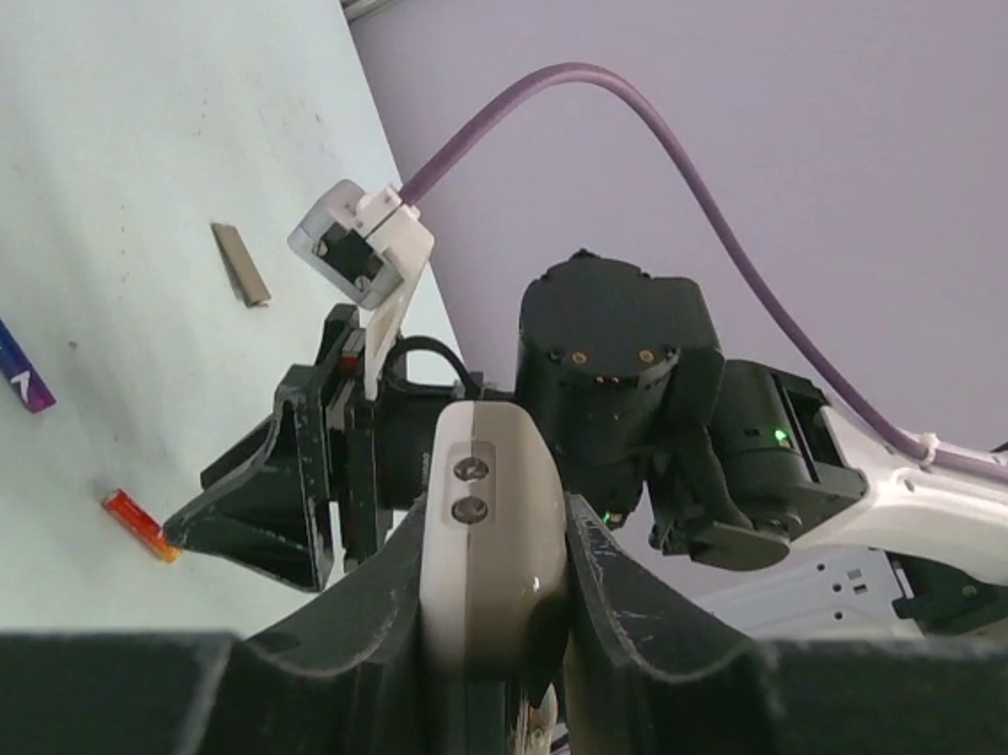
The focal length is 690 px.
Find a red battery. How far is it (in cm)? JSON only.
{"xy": [119, 504], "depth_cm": 30.9}
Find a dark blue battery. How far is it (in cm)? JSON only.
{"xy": [4, 350], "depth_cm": 27.7}
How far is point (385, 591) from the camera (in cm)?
9.1
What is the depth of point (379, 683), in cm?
6.5
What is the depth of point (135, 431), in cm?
33.4
